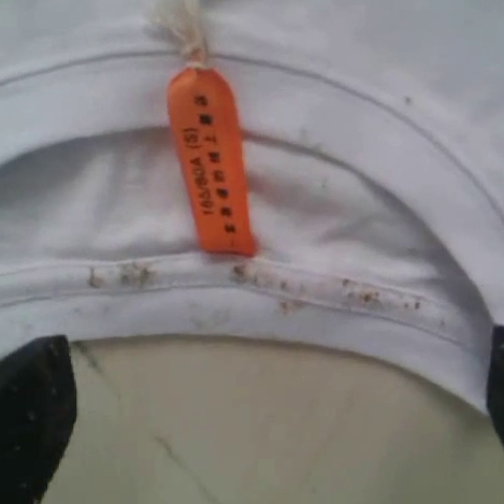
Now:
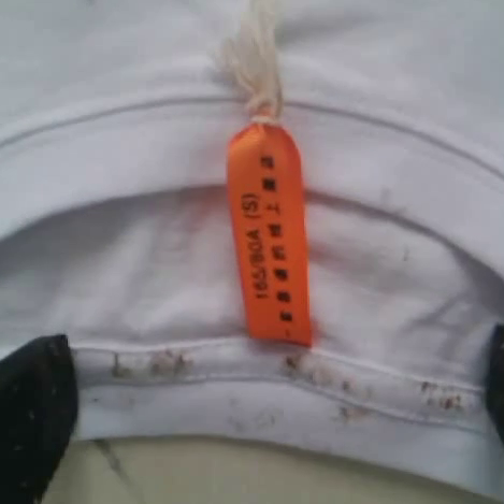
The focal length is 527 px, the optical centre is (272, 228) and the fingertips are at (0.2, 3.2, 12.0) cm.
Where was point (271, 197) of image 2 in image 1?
[208, 129]
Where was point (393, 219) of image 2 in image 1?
[314, 155]
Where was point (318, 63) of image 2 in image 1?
[242, 21]
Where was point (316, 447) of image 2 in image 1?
[264, 335]
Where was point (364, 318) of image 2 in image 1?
[295, 232]
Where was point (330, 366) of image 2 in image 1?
[270, 271]
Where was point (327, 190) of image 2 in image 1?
[257, 130]
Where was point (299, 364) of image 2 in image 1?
[245, 271]
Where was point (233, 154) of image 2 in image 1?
[172, 93]
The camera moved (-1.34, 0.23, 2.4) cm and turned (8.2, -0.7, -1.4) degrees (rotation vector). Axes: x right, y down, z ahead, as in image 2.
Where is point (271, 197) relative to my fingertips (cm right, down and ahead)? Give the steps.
In image 1: (208, 129)
Lens distortion: small
Corrected for the turn = (208, 129) rotated by (-8.2, 0.7, 1.4) degrees = (217, 204)
Shift in x = 217 - 271 = -54 px
Pixels from centre = 217 - 272 = -55 px
Depth = (focal length × move right - pixels from centre × move ahead) / shift = (527 × (-1.34) - (-55) × 2.4) / (-54) = (-706.18 - (-132)) / (-54) = -574.18 / (-54) = 10.6 cm
Right of the camera = (x - centre x) × depth / focal length = (271 - 272) × 10.6 / 527 = 0.0 cm
Down from the camera = (y - centre y) × depth / focal length = (197 - 228) × 10.6 / 527 = -0.6 cm
From the fingertips = (right, down, depth) - fingertips = (0.0, -0.6, 10.6) - (0.2, 3.2, 12.0) = (-0.2, -3.8, -1.4) cm
Would the fingertips close on that exact spot? no
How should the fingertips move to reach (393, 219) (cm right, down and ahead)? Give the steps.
In image 1: (314, 155)
Lens distortion: small
Corrected for the turn = (314, 155) rotated by (-8.2, 0.7, 1.4) degrees = (321, 232)
Shift in x = 321 - 393 = -72 px
Pixels from centre = 321 - 272 = 49 px
Depth = (focal length × move right - pixels from centre × move ahead) / shift = (527 × (-1.34) - 49 × 2.4) / (-72) = (-706.18 - 117.6) / (-72) = -823.78 / (-72) = 11.4 cm
Right of the camera = (x - centre x) × depth / focal length = (393 - 272) × 11.4 / 527 = 2.6 cm
Down from the camera = (y - centre y) × depth / focal length = (219 - 228) × 11.4 / 527 = -0.2 cm
From the fingertips = (right, down, depth) - fingertips = (2.6, -0.2, 11.4) - (0.2, 3.2, 12.0) = (2.4, -3.4, -0.6) cm
Would the fingertips close on that exact spot? no
